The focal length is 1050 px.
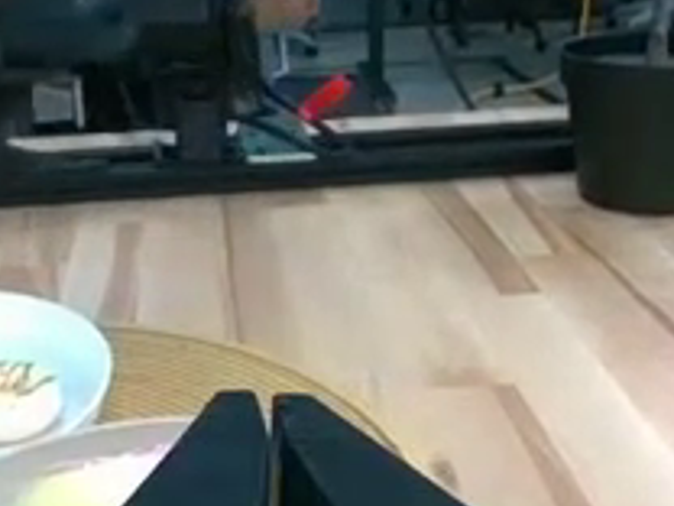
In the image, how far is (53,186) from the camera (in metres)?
0.744

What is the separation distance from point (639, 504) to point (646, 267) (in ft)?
0.782

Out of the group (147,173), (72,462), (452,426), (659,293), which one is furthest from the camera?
(147,173)

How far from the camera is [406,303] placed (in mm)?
579

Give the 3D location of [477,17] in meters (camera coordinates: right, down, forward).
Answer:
(0.515, -0.889, 4.143)

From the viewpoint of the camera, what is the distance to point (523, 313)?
565 millimetres

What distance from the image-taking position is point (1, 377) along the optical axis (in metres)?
0.445

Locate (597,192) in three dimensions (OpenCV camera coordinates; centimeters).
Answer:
(16.5, -3.8, 71.6)

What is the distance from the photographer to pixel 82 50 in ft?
1.308

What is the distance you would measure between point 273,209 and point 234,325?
184 millimetres

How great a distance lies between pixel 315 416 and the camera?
0.097 meters

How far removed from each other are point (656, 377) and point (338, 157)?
33.3 centimetres

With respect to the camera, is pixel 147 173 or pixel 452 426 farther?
pixel 147 173

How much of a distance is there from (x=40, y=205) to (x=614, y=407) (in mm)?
436

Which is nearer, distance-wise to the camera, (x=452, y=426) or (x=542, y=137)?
(x=452, y=426)

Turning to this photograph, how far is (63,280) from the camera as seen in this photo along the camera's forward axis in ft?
2.007

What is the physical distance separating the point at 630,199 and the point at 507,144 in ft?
0.419

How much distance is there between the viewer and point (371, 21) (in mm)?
3981

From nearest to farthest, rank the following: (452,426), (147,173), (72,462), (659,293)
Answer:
(72,462) < (452,426) < (659,293) < (147,173)

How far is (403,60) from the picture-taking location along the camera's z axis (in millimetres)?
4116

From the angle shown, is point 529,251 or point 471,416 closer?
point 471,416

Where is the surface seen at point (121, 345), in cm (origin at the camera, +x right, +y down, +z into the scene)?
(-11.0, 4.7, 52.7)
